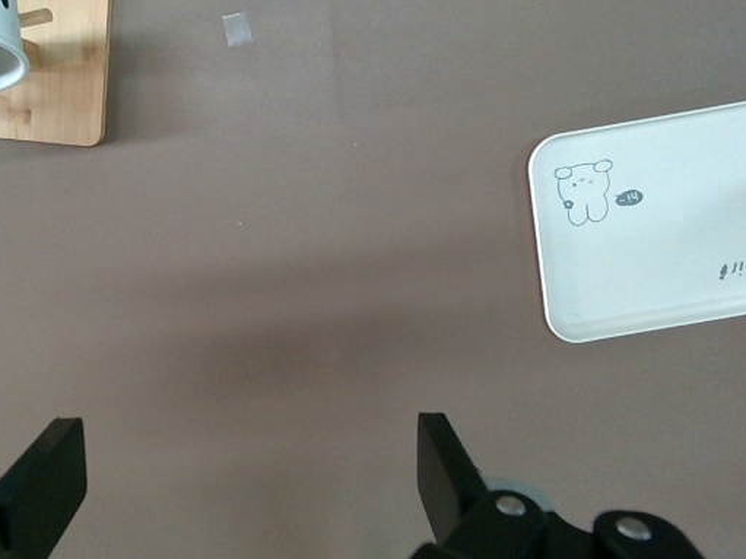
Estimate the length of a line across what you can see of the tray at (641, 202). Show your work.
True span: about 21.7 cm
Edges: (634, 121), (668, 326)
Apparent span = sqrt((668 - 634)^2 + (326 - 121)^2) = 208 px
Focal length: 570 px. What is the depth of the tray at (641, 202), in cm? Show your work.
Distance = focal length * true span / apparent span = 570 * 21.7 / 208 = 59.5 cm
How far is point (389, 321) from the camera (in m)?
0.59
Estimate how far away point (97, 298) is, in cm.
58.8
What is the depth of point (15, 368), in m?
0.60
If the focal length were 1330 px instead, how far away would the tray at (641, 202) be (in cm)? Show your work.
Distance = focal length * true span / apparent span = 1330 * 21.7 / 208 = 138.8 cm
